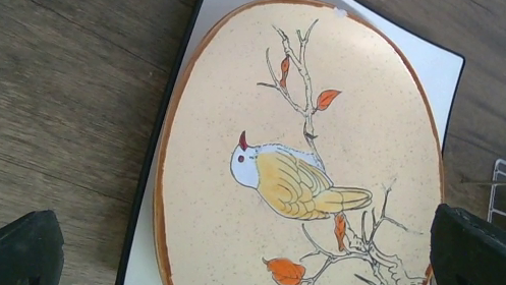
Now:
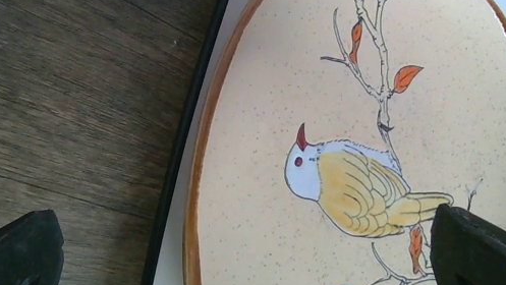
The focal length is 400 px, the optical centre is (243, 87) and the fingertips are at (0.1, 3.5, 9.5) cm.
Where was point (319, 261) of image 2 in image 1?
[259, 234]
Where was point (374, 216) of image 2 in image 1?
[303, 203]
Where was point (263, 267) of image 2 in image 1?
[214, 235]
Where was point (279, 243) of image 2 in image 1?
[227, 219]
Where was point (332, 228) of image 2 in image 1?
[268, 210]
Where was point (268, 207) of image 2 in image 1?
[218, 190]
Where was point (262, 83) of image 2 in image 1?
[211, 101]
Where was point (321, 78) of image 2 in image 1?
[257, 98]
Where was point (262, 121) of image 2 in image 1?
[211, 128]
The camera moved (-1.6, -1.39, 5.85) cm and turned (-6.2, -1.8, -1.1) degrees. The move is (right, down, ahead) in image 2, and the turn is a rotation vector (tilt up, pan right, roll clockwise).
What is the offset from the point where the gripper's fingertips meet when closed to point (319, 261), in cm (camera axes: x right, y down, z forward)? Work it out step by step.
In image 1: (259, 234)
Lens distortion: small
Corrected for the turn = (259, 234) rotated by (6.2, 1.8, 1.1) degrees = (269, 187)
Shift in y = 187 - 261 = -74 px
Pixels from centre = 187 - 87 = 100 px
Depth = (focal length * move down - pixels from centre * move ahead) / shift = (400 * (-1.39) - 100 * 5.85) / (-74) = (-556 - 585) / (-74) = -1141 / (-74) = 15.4 cm
Right of the camera = (x - centre x) * depth / focal length = (319 - 243) * 15.4 / 400 = 2.9 cm
Down from the camera = (y - centre y) * depth / focal length = (261 - 87) * 15.4 / 400 = 6.7 cm
From the fingertips = (right, down, depth) - fingertips = (2.9, 6.7, 15.4) - (0.1, 3.5, 9.5) = (2.8, 3.2, 5.9) cm
Would closing now pinch that exact spot? no
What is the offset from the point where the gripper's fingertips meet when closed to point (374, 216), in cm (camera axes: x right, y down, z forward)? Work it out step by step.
In image 1: (303, 203)
Lens distortion: small
Corrected for the turn = (303, 203) rotated by (6.2, 1.8, 1.1) degrees = (312, 159)
Shift in x = 312 - 374 = -62 px
Pixels from centre = 312 - 243 = 69 px
Depth = (focal length * move right - pixels from centre * move ahead) / shift = (400 * (-1.6) - 69 * 5.85) / (-62) = (-640 - 403.65) / (-62) = -1043.65 / (-62) = 16.8 cm
Right of the camera = (x - centre x) * depth / focal length = (374 - 243) * 16.8 / 400 = 5.5 cm
Down from the camera = (y - centre y) * depth / focal length = (216 - 87) * 16.8 / 400 = 5.4 cm
From the fingertips = (right, down, depth) - fingertips = (5.5, 5.4, 16.8) - (0.1, 3.5, 9.5) = (5.4, 1.9, 7.3) cm
Would closing now pinch that exact spot? no
